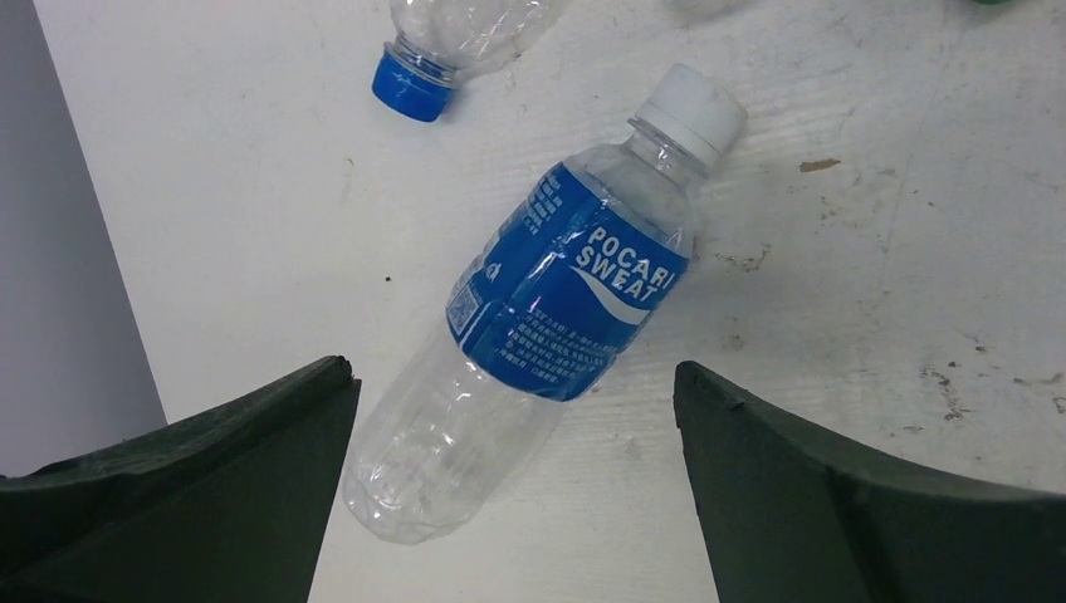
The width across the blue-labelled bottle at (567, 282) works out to 0.060 meters.
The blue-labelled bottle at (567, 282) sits 0.171 meters from the camera.
